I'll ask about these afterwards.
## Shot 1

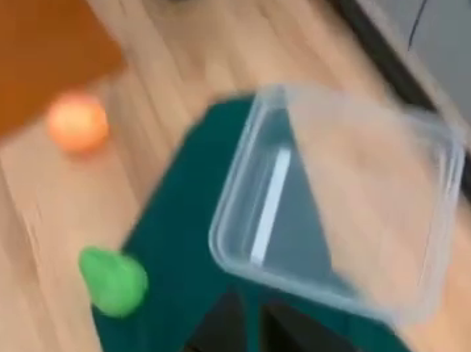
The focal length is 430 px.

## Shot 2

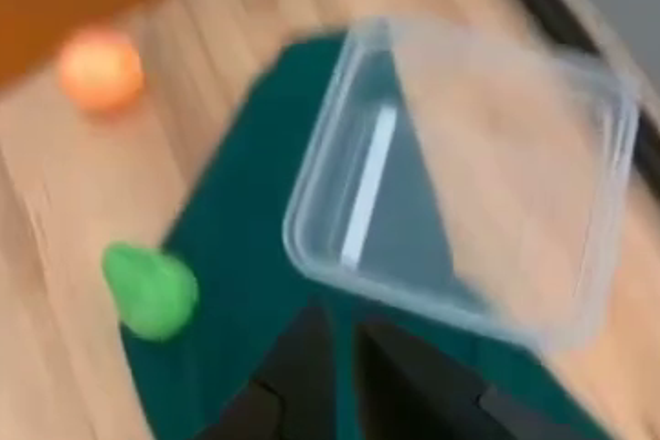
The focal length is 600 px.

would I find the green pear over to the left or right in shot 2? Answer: Left.
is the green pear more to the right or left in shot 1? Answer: Left.
